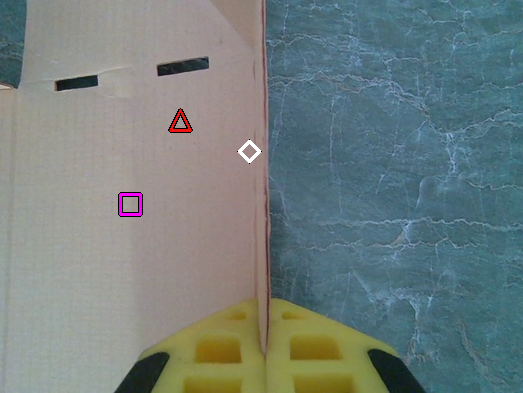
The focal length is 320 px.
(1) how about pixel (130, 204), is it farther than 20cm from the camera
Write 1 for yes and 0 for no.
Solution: 0
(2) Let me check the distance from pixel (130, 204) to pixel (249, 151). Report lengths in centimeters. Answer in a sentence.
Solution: It comes to 4.8cm.
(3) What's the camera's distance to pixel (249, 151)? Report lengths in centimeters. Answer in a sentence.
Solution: Pixel (249, 151) sits about 11.8cm away.
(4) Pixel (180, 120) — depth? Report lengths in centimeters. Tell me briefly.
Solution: 11.9cm.
